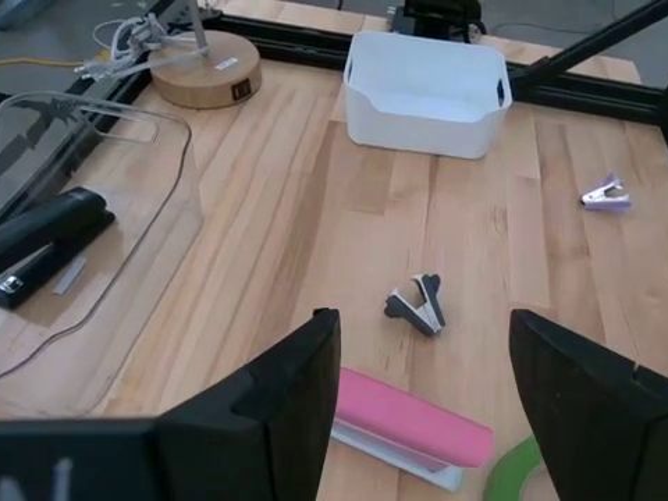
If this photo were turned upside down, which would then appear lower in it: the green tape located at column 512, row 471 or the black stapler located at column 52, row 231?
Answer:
the black stapler
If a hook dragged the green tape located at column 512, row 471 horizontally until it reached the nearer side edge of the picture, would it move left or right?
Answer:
right
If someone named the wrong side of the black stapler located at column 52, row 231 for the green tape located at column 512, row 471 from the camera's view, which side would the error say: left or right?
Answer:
left
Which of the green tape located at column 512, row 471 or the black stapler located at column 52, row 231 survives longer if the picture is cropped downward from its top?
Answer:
the green tape
